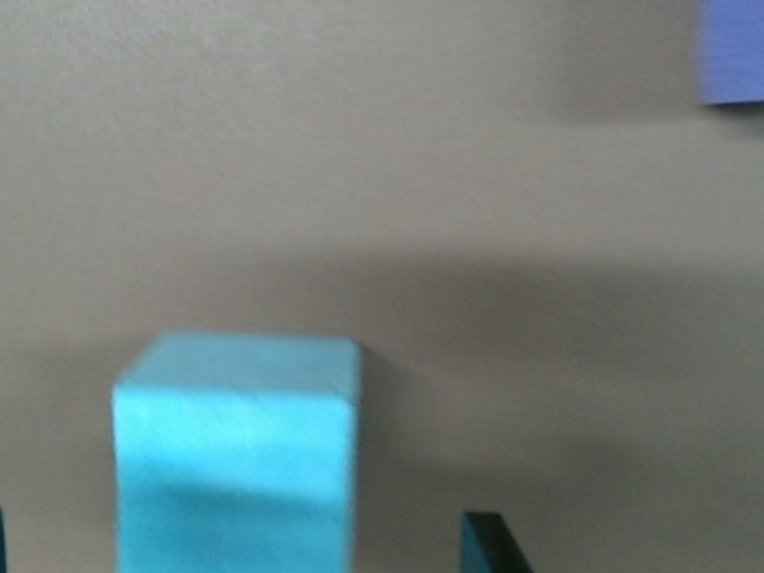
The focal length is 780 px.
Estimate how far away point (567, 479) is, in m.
0.248
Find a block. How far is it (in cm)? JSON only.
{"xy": [234, 424], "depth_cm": 19.4}
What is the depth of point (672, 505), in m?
0.245
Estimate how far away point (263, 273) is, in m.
0.252
